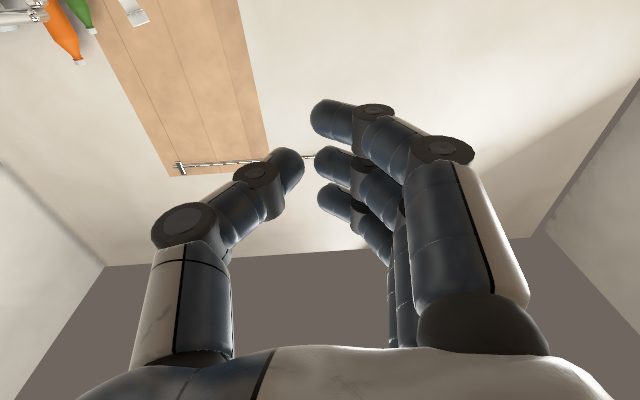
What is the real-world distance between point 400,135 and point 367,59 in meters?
1.11

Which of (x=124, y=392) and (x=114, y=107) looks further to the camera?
(x=114, y=107)

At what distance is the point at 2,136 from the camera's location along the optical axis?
1202 millimetres

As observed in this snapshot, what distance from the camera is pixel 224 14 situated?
0.94 m

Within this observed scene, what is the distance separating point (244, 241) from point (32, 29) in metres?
1.29

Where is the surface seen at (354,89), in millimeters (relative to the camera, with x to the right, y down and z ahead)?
(146, -467, 1124)

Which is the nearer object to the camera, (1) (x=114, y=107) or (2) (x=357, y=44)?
(2) (x=357, y=44)

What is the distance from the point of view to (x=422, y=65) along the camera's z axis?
1072 mm

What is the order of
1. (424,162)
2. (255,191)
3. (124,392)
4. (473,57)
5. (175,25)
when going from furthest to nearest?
(473,57), (175,25), (255,191), (424,162), (124,392)

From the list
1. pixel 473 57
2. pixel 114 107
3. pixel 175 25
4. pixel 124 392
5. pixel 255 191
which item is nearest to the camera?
pixel 124 392

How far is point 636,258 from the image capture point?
4.284 ft

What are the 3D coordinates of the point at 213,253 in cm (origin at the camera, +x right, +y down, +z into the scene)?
(-3.4, 1.7, 8.4)

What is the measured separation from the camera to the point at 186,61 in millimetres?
1031

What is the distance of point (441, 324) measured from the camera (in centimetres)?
4.2

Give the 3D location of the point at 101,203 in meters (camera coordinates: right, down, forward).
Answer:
(-1.215, 0.019, 1.478)

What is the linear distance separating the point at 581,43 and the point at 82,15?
1804 millimetres

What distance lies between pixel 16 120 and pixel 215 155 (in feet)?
2.73

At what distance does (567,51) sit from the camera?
1058 millimetres

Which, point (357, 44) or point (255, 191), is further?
point (357, 44)

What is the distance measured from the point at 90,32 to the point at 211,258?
1248 millimetres

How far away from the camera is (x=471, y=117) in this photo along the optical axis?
1.23 m

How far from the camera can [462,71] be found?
1.09 m

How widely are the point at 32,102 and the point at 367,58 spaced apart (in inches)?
55.03
